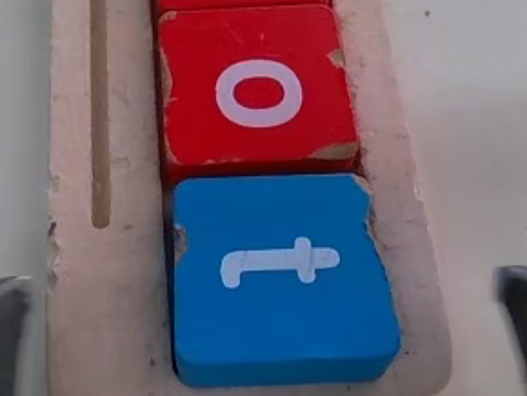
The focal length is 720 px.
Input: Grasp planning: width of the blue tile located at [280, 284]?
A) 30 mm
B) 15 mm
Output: A)
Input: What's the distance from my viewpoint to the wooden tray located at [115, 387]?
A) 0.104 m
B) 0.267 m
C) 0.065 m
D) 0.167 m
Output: A)
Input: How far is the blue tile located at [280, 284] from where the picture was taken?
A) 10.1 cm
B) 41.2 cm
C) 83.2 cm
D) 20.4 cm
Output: A)
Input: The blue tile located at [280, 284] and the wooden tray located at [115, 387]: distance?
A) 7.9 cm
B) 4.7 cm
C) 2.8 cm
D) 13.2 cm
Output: C)
